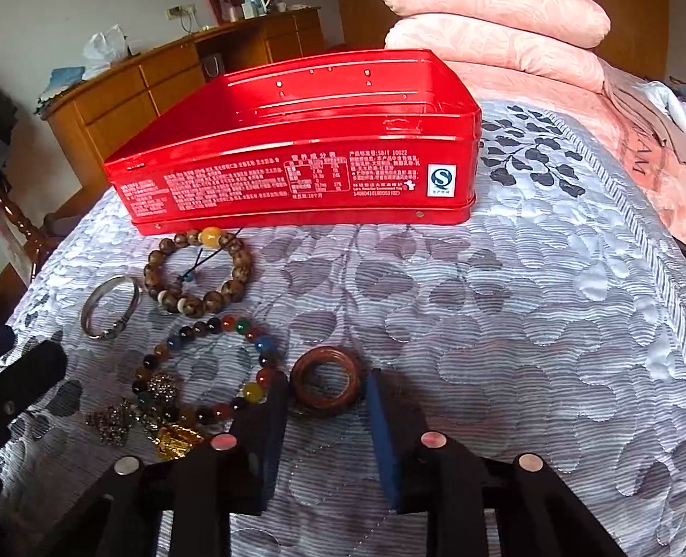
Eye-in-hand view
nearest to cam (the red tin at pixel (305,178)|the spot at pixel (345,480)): spot at pixel (345,480)
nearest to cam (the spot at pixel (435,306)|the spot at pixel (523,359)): spot at pixel (523,359)
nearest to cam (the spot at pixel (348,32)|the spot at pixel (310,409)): spot at pixel (310,409)
